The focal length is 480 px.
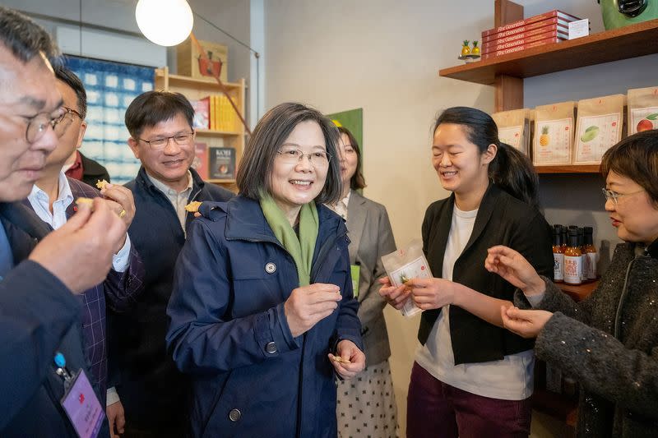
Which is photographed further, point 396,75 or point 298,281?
point 396,75

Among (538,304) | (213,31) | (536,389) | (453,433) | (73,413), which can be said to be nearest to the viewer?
(73,413)

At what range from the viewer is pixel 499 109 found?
2.38m

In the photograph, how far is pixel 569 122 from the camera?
2035mm

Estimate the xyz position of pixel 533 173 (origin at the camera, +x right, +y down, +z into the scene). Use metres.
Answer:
(0.85, -0.19, 2.00)

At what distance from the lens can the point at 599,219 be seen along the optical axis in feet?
7.19

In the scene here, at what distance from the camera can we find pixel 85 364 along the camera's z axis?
1047mm

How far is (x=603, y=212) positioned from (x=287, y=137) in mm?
1567

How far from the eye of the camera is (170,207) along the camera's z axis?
1.97m

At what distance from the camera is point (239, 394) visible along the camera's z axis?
1.31m

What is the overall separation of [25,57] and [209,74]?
4220 mm

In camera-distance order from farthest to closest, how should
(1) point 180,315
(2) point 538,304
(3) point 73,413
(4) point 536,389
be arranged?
(4) point 536,389
(2) point 538,304
(1) point 180,315
(3) point 73,413

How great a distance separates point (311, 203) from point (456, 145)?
0.69 m

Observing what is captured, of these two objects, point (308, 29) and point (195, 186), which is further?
point (308, 29)

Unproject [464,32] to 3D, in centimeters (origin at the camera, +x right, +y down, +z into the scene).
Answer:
(79, -109, 279)

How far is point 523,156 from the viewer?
2.01m

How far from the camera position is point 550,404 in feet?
7.01

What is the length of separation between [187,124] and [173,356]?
111 cm

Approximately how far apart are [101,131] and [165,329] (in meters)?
3.61

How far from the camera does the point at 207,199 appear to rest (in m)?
2.11

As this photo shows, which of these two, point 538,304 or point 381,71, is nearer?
point 538,304

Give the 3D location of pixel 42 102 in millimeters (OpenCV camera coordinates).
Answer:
(-482, -196, 805)

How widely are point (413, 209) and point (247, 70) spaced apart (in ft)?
8.24
